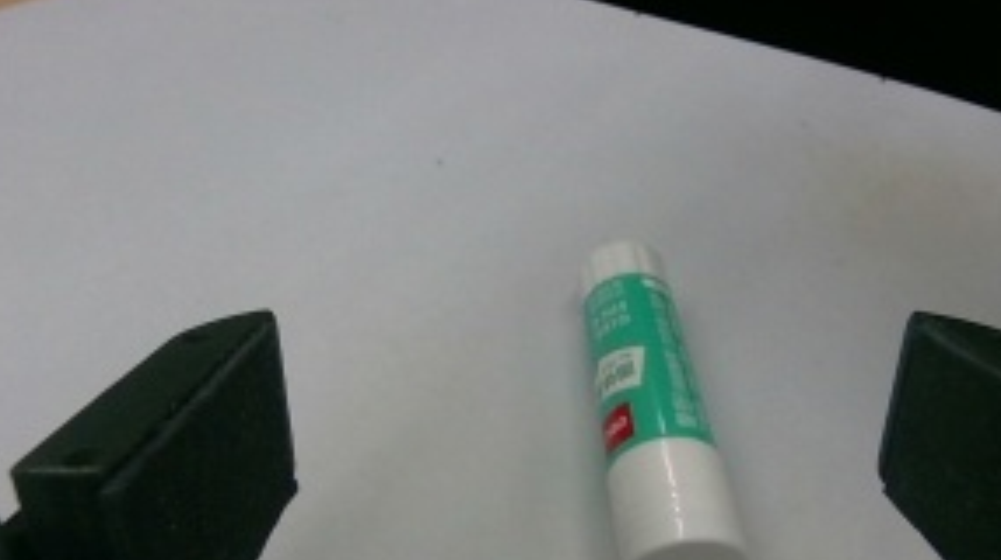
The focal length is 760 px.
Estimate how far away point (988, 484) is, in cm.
8.5
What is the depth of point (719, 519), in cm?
14.9
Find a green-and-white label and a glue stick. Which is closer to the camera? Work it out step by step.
Green-and-white label: at (652, 407), depth ≈ 16.7 cm
Glue stick: at (680, 551), depth ≈ 14.6 cm
Compare the depths: 14.6 < 16.7
Closer: glue stick
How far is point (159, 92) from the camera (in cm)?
31.4
